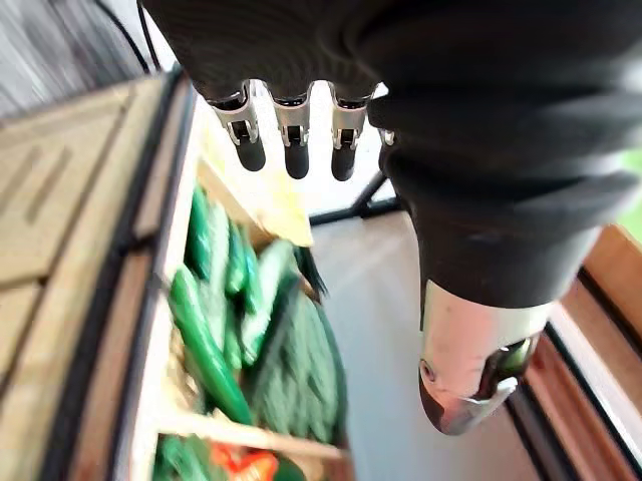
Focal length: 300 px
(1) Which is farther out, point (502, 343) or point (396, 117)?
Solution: point (502, 343)
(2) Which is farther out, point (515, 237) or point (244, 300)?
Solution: point (244, 300)
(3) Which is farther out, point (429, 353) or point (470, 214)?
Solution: point (429, 353)
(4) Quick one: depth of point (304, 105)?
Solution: 141 mm
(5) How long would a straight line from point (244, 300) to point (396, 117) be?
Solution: 331 mm
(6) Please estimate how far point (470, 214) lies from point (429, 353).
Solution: 76 mm
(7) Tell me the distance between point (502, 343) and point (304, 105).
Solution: 125 mm
